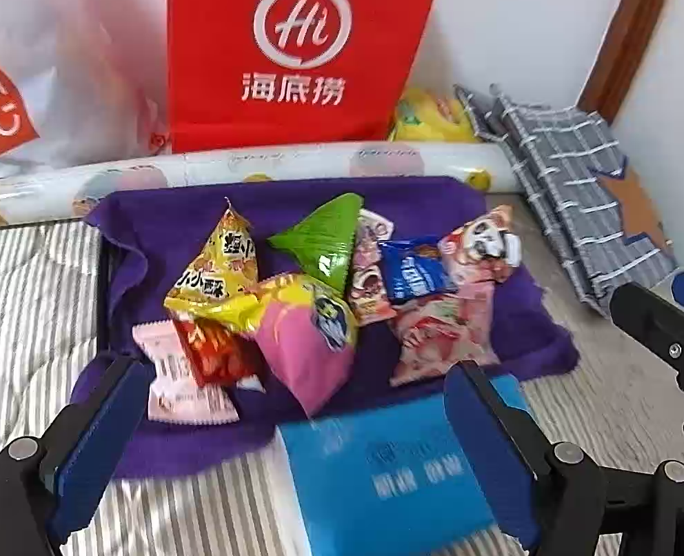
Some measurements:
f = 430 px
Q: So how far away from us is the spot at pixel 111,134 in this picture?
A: 0.315 meters
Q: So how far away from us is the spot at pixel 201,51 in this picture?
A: 0.301 meters
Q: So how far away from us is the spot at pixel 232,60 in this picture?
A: 0.317 meters
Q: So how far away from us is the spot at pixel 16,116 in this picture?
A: 0.240 meters
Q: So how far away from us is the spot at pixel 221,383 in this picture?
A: 0.237 meters
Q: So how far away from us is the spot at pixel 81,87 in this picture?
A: 0.262 meters
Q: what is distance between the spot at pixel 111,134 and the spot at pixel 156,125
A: 0.093 meters
